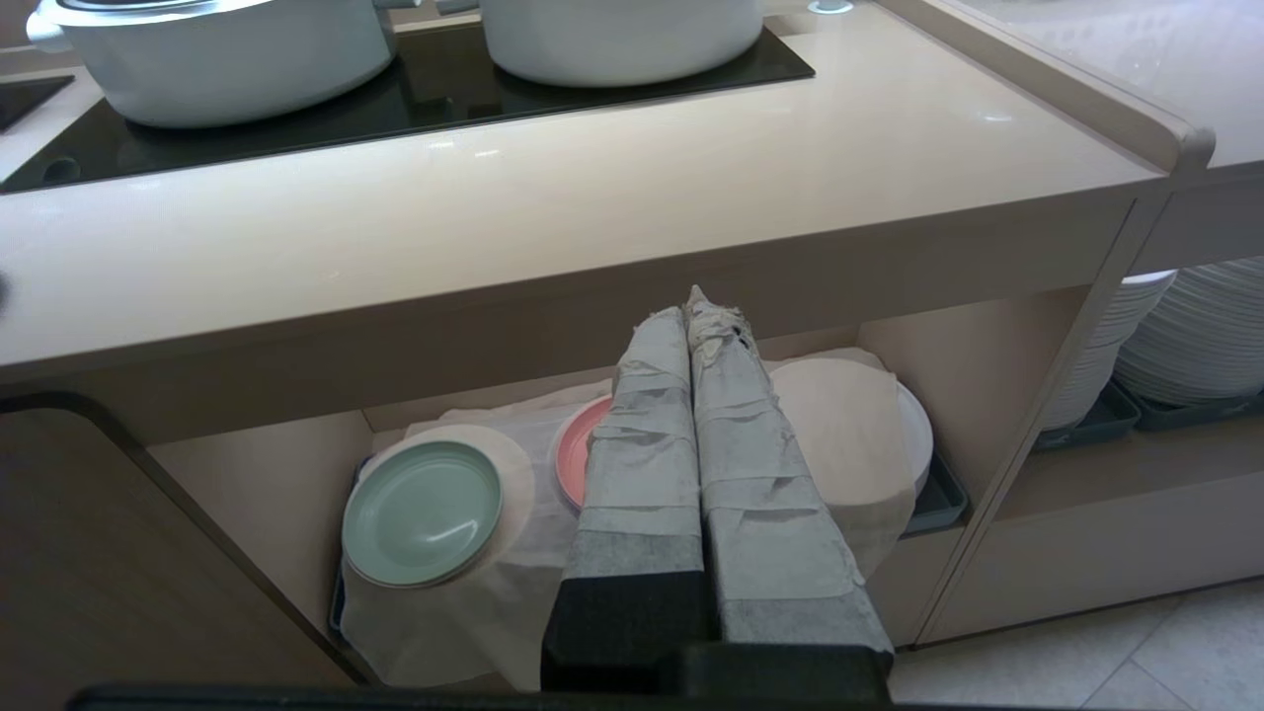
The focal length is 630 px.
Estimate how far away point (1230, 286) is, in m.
0.764
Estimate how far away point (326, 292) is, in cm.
42.0
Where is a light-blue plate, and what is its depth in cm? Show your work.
Pixel: (423, 507)
Edges: (345, 553), (498, 477)
Apparent size = √((498 - 345)² + (553 - 477)²) = 171 px
True size ≈ 19.2 cm
Distance = focal length · true size / apparent size = 630 · 19.2 / 171 = 70.7 cm
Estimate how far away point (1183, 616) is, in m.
1.074
